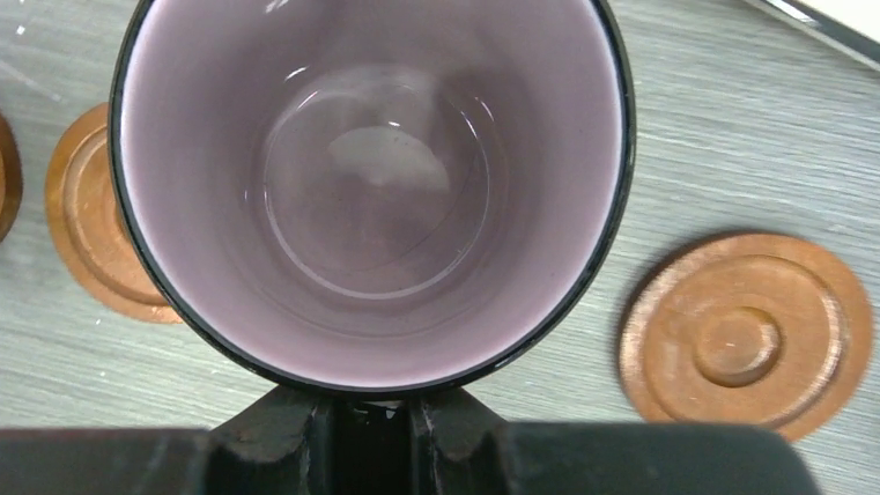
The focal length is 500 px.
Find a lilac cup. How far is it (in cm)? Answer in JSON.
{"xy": [374, 147], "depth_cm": 16.4}
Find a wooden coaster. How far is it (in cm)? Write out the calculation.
Pixel: (88, 231)
Edges: (65, 131), (129, 315)
Size in pixels = √((129 − 65)² + (315 − 131)²) = 195 px
True size ≈ 9.2 cm
Depth = focal length × true size / size in pixels = 500 × 9.2 / 195 = 23.6 cm
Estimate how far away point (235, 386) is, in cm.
27.0
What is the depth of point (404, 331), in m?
0.12
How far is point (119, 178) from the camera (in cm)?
8.3
